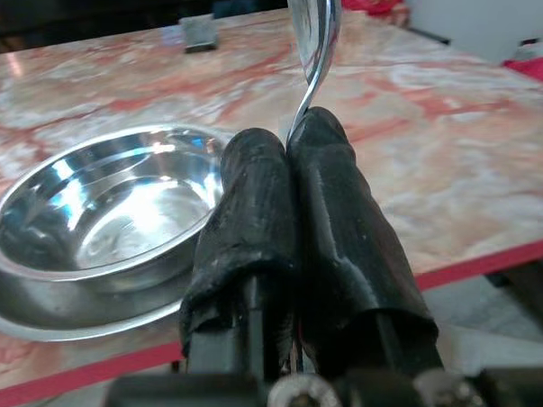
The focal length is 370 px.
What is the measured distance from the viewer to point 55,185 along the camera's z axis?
0.256 metres

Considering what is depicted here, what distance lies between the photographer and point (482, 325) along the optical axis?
884mm

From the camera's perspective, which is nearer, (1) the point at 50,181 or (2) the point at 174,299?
(2) the point at 174,299

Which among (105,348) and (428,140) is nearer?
(105,348)

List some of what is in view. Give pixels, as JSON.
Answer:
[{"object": "shiny metal spoon", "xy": [313, 30]}]

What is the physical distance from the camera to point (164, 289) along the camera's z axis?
0.187 meters

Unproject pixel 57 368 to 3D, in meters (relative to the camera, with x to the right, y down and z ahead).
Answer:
(-0.119, 0.091, 0.202)

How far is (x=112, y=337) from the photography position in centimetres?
21.4

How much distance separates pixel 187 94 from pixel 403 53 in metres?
0.343

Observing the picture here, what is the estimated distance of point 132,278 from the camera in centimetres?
18.7

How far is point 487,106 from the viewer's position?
0.396 metres

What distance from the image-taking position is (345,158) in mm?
78

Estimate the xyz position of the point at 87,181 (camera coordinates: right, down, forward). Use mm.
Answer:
(-136, -16, 266)

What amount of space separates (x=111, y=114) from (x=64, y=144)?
8.4 centimetres

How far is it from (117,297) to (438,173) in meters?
0.257

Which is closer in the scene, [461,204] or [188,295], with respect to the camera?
[188,295]

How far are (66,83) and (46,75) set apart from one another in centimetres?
11.3

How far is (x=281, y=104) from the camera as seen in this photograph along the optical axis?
17.57 inches
